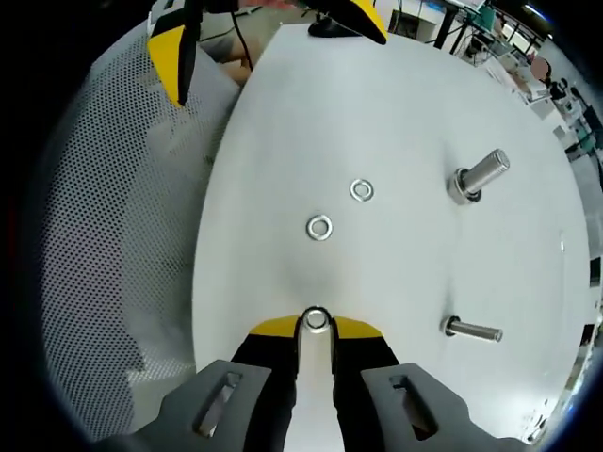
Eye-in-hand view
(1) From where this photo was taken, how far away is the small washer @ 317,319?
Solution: 122 mm
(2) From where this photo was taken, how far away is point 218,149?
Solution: 164 mm
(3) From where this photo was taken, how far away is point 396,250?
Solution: 138 mm
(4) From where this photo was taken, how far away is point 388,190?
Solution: 149 mm
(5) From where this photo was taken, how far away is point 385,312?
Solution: 127 mm
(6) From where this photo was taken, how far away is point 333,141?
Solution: 161 mm
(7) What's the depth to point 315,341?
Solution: 123 mm
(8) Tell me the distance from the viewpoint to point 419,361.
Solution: 115 mm
